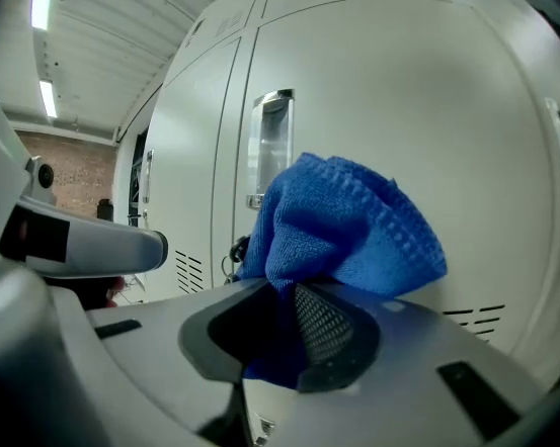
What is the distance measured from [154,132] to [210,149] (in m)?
0.23

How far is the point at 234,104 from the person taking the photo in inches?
5.18

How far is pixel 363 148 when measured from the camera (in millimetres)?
86

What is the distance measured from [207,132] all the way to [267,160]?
100mm

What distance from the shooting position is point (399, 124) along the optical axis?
0.07 metres

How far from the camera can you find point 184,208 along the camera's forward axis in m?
0.18

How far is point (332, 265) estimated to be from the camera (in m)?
0.10

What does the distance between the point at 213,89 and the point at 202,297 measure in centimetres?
23.2

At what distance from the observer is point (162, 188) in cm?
20.9

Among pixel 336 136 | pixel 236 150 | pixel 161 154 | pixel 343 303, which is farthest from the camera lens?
pixel 161 154

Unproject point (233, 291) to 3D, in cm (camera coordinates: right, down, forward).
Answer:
(-2.7, 4.0, 8.4)

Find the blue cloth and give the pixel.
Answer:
(341, 227)

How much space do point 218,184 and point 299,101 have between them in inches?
4.29

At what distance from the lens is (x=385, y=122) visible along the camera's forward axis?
7.6 centimetres

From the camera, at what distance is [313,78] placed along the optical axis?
93mm

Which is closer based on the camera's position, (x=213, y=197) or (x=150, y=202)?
(x=213, y=197)

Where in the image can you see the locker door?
[413,103]

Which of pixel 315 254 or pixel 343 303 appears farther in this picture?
pixel 315 254

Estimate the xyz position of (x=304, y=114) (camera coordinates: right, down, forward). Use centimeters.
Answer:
(1.9, -8.4, 10.1)
